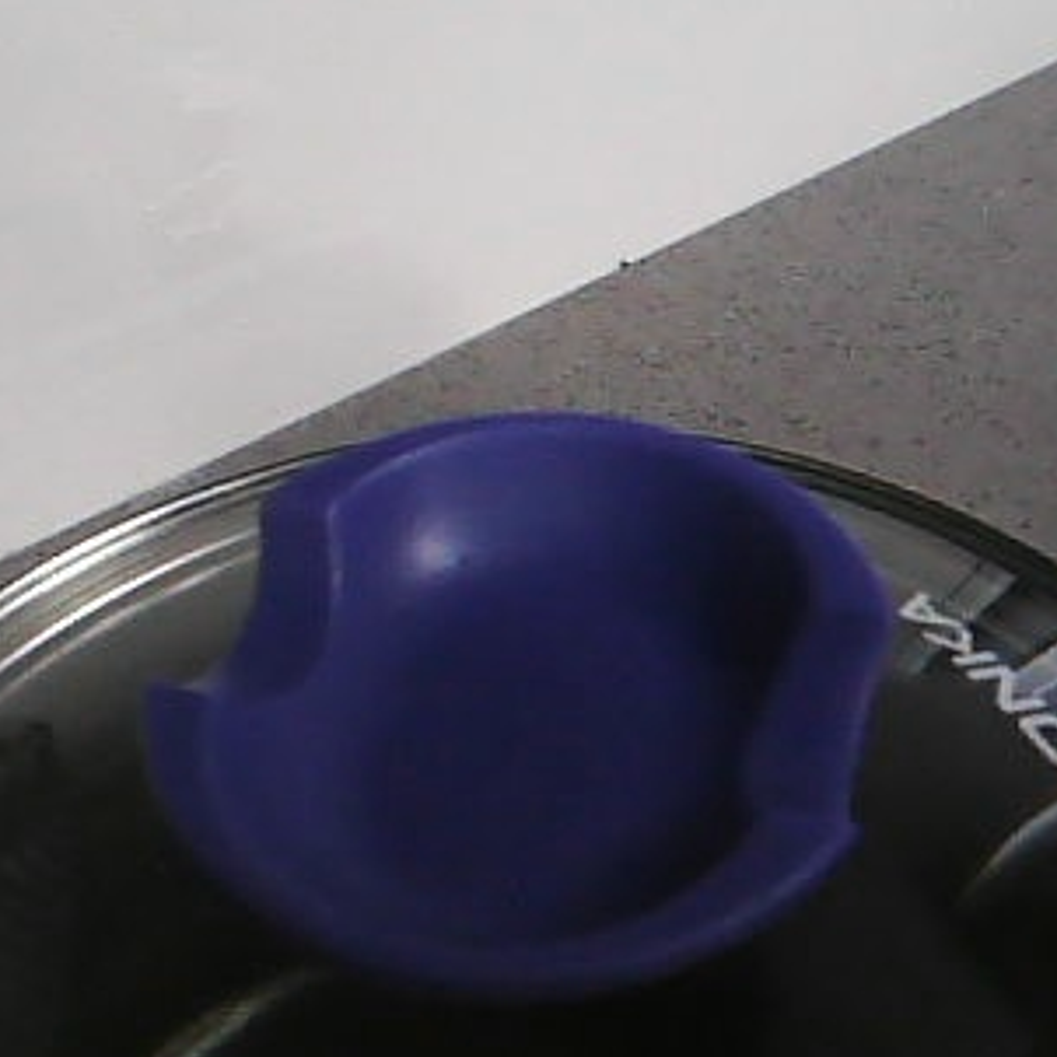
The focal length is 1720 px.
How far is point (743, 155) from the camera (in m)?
0.56
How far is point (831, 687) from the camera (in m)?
0.14
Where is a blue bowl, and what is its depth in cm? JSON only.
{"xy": [526, 736], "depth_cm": 14.5}
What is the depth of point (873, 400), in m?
0.48
